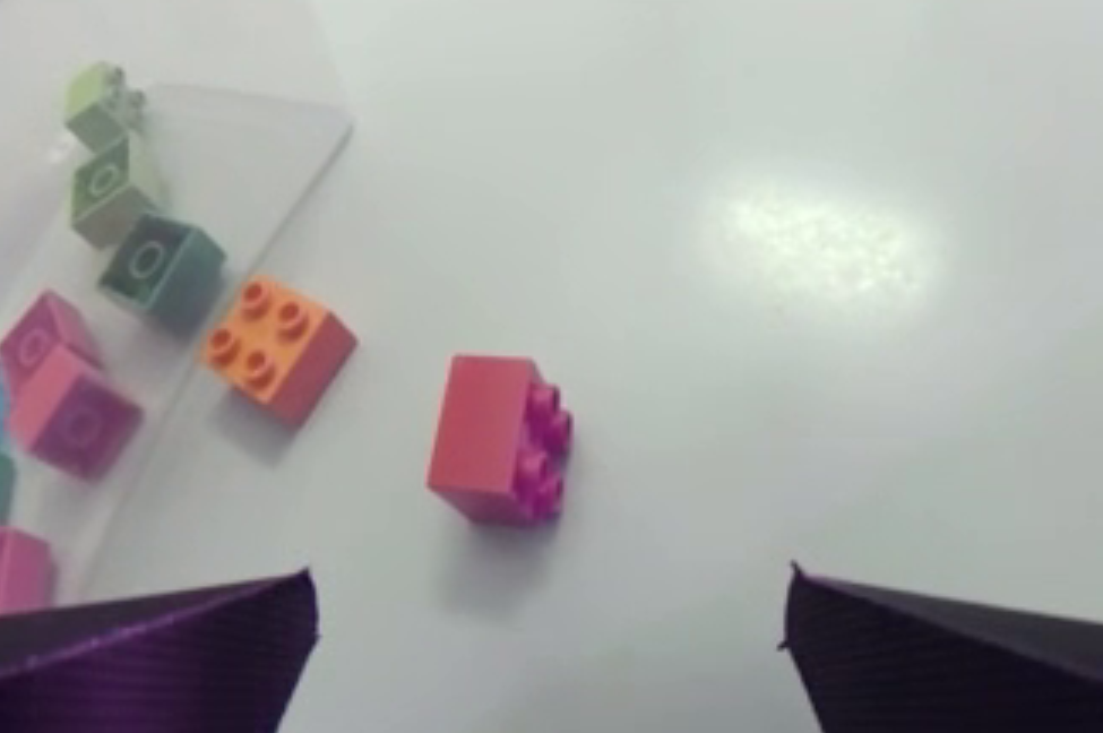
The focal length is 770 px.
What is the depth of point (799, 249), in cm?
20.0
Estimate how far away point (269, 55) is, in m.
0.20
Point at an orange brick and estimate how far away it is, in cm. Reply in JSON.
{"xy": [283, 344], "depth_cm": 20.0}
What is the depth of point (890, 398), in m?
0.18
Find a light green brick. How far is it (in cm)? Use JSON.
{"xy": [117, 195], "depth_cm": 17.5}
